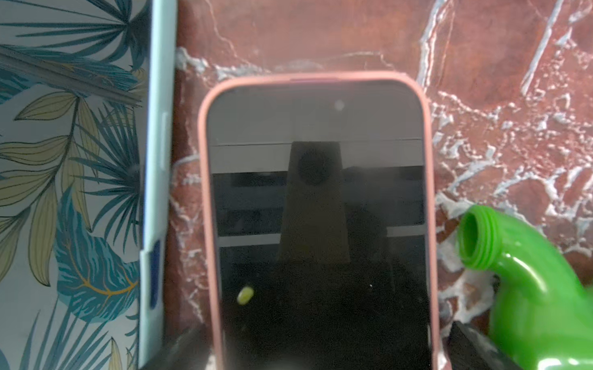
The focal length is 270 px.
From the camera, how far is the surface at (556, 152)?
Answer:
Maybe 9 centimeters.
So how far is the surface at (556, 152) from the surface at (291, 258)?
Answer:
roughly 11 centimeters
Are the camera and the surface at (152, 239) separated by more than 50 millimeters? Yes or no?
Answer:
yes
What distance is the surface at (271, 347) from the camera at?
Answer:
It's about 10 centimeters away.
